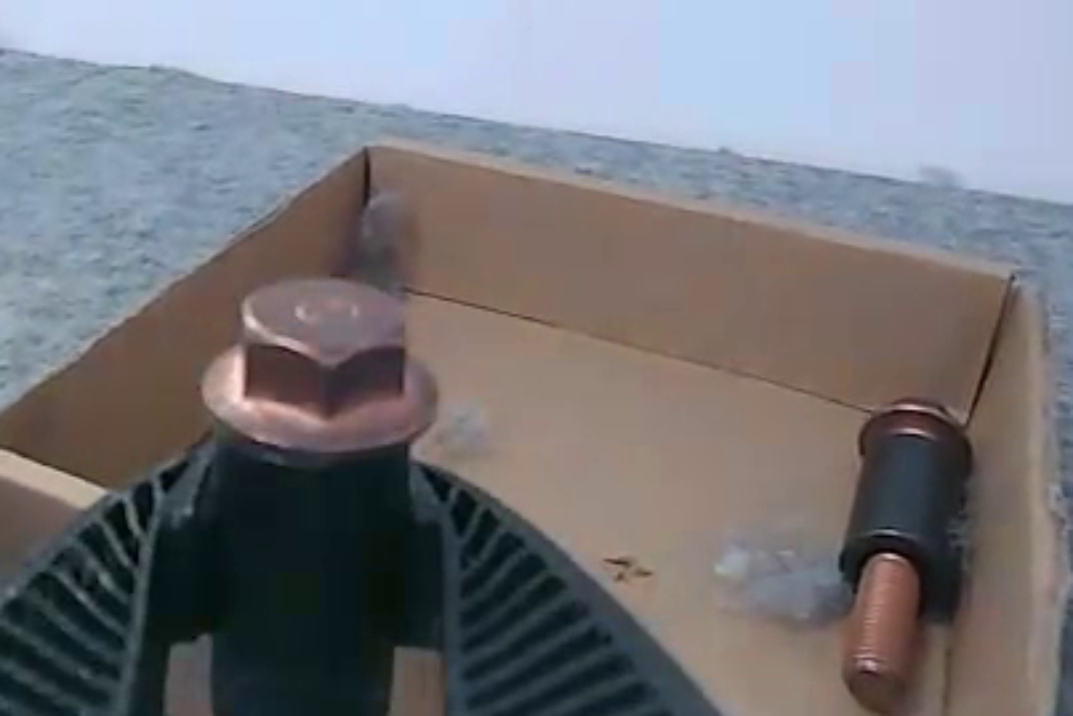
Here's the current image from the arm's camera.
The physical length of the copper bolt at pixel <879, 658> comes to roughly 27 millimetres.
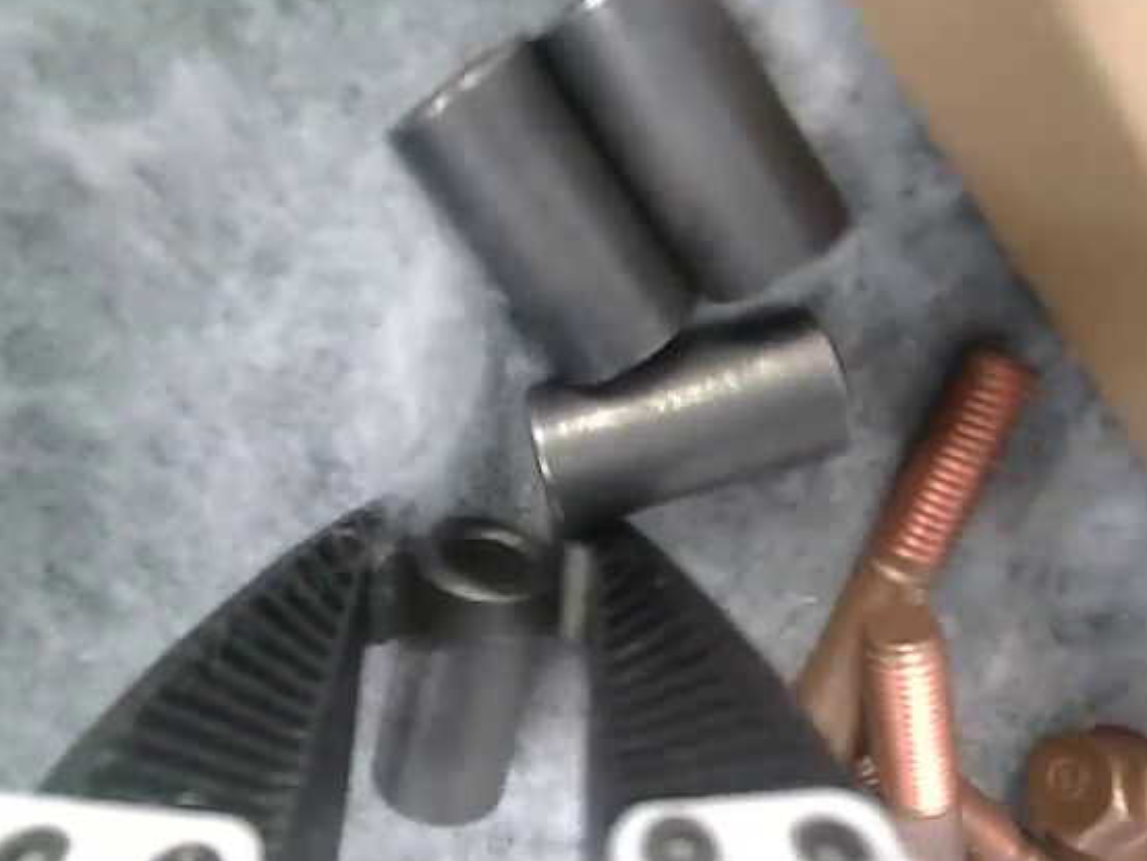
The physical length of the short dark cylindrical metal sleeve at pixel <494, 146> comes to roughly 36 millimetres.
